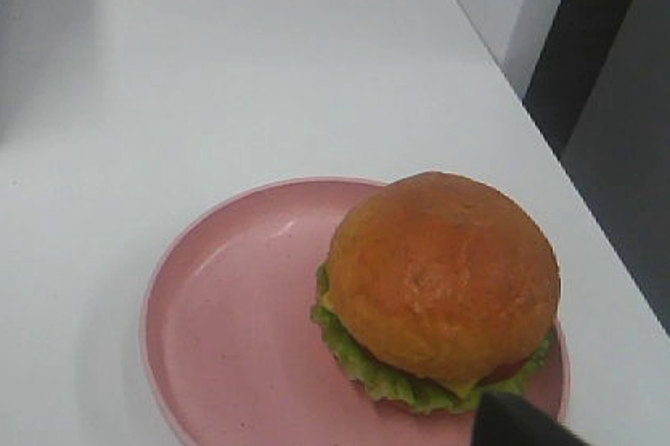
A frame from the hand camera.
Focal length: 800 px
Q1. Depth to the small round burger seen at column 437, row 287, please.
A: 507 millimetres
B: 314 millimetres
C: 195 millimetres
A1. B

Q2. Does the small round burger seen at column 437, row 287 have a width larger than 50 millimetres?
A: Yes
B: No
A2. A

